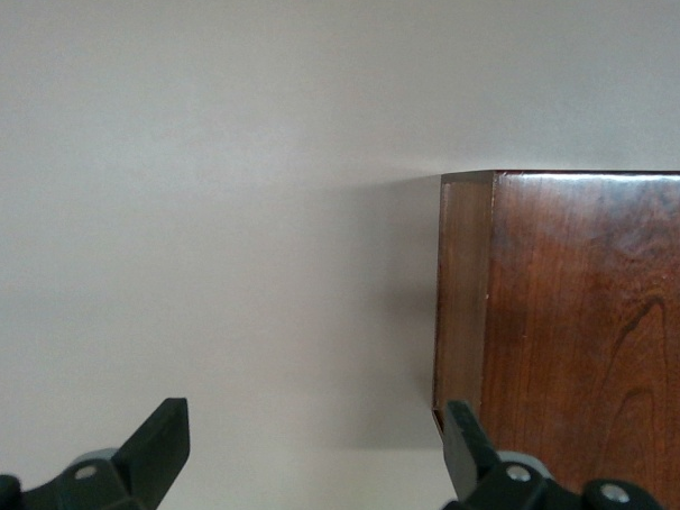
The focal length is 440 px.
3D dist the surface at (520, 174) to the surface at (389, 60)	27.9 centimeters.
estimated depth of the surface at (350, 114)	58.3 centimeters.
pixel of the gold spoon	Gold spoon not visible.
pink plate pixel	Pink plate not found.
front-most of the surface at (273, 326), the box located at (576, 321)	The box located at (576, 321).
